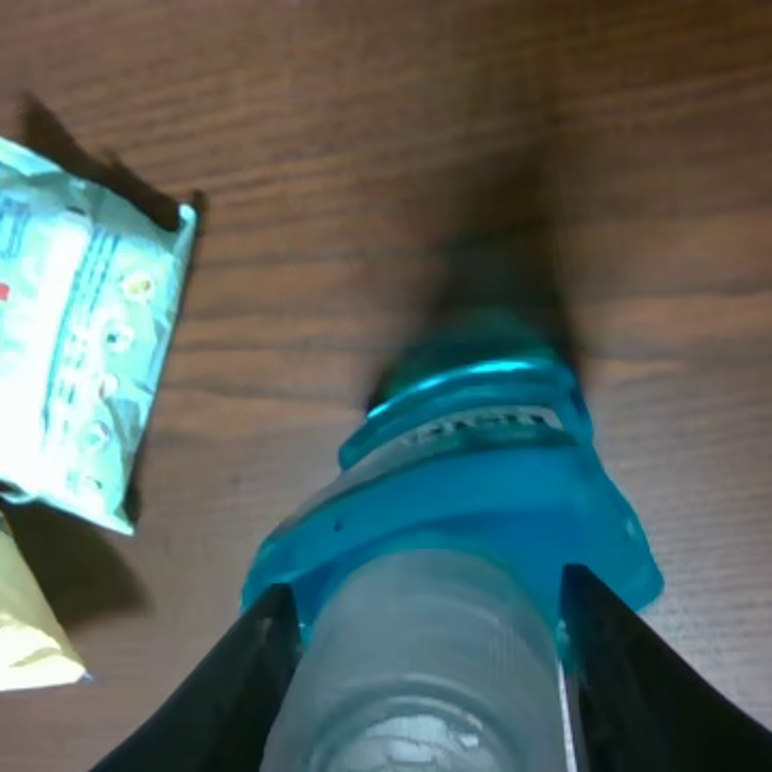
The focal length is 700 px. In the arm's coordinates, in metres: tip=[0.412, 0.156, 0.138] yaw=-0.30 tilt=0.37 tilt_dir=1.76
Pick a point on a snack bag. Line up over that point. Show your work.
Snack bag: pixel (80, 269)
Where the gripper would land: (408, 637)
Error right in the picture ≈ -0.130 m
Error up in the picture ≈ 0.057 m
Picture right, in the arm's axes = (cos(yaw), sin(yaw)) = (cos(-0.30), sin(-0.30)) = (0.955, -0.296)
Picture up, in the arm's axes = (-sin(yaw), cos(yaw)) = (0.296, 0.955)
Move = error right × picture right + error up × picture up = -0.130 × (0.955, -0.296) + 0.057 × (0.296, 0.955) = (-0.107, 0.093) m
Target = tip + move = (0.412, 0.156) + (-0.107, 0.093) = (0.305, 0.249) m
Length of the move = √((-0.107)² + 0.093²) = 0.142 m
Lined up before the move (within 0.02 m)? 0.142 ≥ 0.02, so no
